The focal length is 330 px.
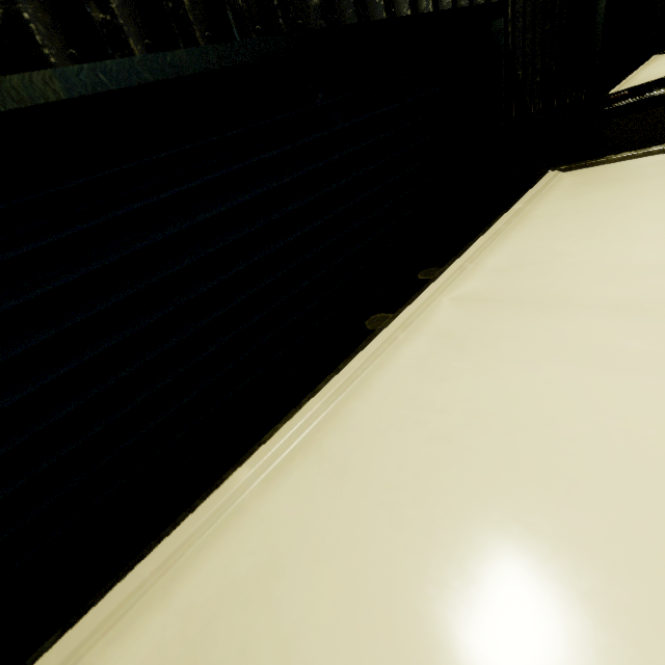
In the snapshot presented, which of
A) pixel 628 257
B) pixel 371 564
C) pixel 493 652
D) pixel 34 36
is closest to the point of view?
pixel 493 652

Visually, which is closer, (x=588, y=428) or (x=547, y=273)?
(x=588, y=428)

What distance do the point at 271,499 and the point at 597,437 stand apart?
1.94 feet

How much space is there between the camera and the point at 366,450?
0.68 m

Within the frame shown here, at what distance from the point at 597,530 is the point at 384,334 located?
65 cm

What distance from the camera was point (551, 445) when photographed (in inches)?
21.9

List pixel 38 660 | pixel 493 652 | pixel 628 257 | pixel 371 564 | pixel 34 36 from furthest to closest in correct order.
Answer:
pixel 628 257 → pixel 34 36 → pixel 38 660 → pixel 371 564 → pixel 493 652

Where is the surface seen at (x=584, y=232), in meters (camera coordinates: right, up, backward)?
(0.86, 0.34, -1.13)

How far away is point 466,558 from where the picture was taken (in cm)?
47

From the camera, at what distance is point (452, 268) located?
122 centimetres

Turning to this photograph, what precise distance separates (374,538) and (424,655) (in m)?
0.15

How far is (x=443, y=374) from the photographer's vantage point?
792 mm

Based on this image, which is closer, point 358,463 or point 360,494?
point 360,494

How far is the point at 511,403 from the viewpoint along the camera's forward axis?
2.15 feet

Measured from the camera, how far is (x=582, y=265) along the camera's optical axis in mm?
968

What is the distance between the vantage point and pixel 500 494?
1.71 feet

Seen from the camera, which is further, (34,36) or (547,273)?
(547,273)

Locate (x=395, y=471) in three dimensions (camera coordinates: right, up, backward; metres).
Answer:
(0.12, -0.26, -0.62)

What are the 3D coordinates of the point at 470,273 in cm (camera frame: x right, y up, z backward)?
(49, 21, -117)

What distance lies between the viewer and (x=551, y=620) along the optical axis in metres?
0.38

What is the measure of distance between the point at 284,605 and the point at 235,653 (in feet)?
0.27

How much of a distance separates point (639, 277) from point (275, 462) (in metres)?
1.00

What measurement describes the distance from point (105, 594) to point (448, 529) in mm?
623
